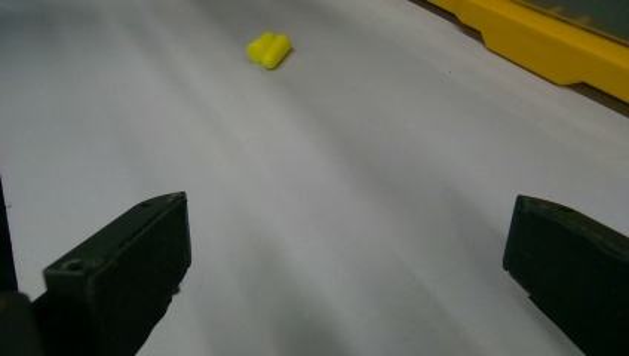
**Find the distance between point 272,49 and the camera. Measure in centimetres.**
20.9

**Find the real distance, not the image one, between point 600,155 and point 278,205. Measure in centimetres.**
15.4

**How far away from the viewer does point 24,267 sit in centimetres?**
14.5

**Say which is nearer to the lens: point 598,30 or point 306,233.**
point 306,233

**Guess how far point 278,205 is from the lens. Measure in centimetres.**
15.2

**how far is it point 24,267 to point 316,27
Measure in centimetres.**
22.2

